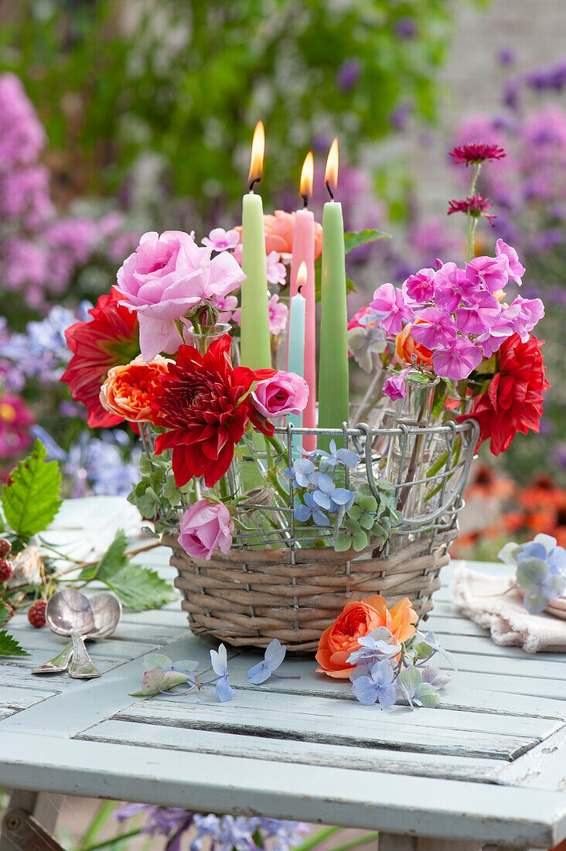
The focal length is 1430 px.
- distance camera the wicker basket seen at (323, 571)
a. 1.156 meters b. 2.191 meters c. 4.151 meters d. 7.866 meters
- a
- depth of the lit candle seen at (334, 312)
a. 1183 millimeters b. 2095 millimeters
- a
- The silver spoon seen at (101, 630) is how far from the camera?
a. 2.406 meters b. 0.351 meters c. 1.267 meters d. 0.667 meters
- c
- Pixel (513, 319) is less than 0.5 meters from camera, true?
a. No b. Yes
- a
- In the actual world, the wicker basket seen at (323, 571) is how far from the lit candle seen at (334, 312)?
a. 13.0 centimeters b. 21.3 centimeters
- b
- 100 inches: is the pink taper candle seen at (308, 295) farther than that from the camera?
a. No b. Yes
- a
